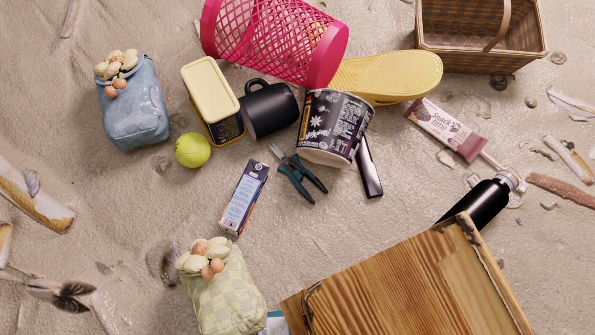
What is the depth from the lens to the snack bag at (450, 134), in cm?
83.0
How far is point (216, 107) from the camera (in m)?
0.759
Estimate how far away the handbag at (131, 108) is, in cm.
79.0
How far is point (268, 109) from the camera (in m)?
0.770
